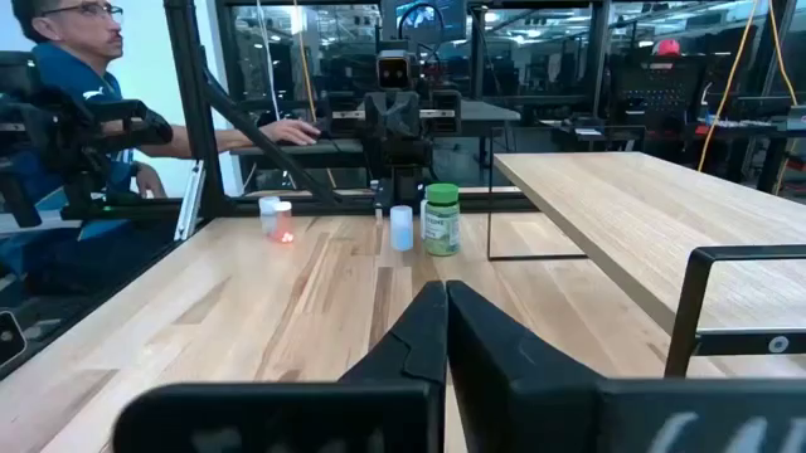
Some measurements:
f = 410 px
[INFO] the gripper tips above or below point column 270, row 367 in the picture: above
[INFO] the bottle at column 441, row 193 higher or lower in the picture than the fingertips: higher
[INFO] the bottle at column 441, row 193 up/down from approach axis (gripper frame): down: 9.4 centimetres
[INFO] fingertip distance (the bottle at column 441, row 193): 44.6 centimetres
